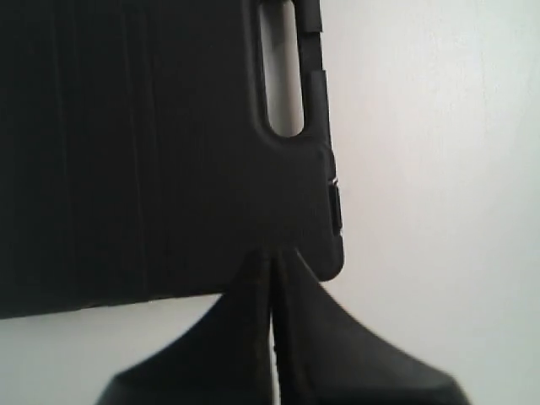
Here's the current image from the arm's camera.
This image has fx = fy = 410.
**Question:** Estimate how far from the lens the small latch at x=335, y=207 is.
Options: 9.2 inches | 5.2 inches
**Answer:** 9.2 inches

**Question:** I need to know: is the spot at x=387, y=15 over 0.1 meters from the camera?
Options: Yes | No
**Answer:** Yes

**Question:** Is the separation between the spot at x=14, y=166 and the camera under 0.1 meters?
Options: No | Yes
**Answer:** No

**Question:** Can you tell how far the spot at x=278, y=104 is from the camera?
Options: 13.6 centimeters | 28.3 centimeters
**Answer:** 28.3 centimeters

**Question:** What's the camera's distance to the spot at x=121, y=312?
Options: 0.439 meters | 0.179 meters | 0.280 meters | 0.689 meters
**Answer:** 0.280 meters

